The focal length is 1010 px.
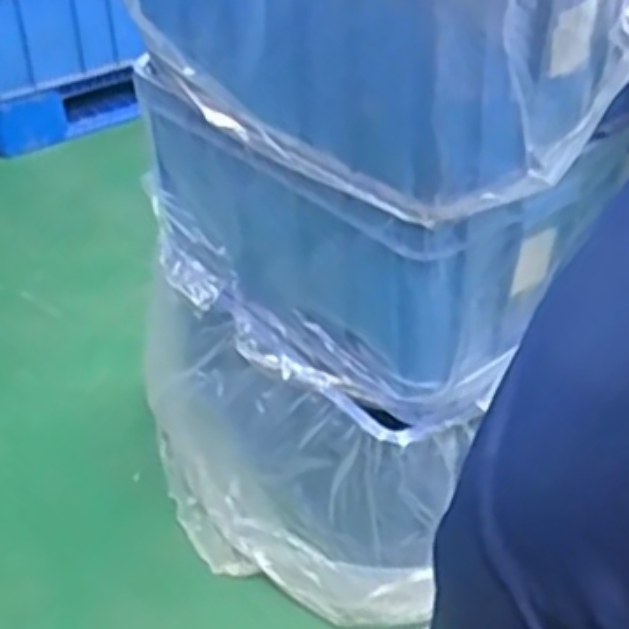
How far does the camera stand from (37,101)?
265.1 cm

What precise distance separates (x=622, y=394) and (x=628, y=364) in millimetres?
12

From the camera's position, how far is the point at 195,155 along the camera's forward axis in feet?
4.666

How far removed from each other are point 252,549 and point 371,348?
401 millimetres

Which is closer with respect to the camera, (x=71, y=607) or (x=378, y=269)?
(x=378, y=269)

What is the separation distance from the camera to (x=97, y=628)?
142.9 centimetres

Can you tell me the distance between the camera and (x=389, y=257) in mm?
1166

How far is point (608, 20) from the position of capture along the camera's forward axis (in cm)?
109.8

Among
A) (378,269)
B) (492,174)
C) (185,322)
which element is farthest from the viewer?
(185,322)

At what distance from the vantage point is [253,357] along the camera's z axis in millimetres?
1416

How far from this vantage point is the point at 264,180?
1.292 m

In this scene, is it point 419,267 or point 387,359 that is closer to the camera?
point 419,267

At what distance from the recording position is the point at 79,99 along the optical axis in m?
2.688

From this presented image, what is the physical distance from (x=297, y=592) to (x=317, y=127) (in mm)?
654

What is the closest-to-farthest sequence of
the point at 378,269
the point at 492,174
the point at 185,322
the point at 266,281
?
the point at 492,174 < the point at 378,269 < the point at 266,281 < the point at 185,322

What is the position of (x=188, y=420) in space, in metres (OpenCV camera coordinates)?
(-0.195, 0.166, 1.571)

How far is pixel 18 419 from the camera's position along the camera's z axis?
1821 millimetres

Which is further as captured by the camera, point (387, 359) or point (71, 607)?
point (71, 607)

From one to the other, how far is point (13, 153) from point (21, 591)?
150.5cm

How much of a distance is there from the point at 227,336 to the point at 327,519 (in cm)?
31.1

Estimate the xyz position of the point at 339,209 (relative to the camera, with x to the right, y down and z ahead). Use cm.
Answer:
(3.0, -12.3, 119.1)

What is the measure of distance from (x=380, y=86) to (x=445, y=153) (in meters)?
0.099

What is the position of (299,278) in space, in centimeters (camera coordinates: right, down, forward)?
(-1.9, -4.7, 132.6)
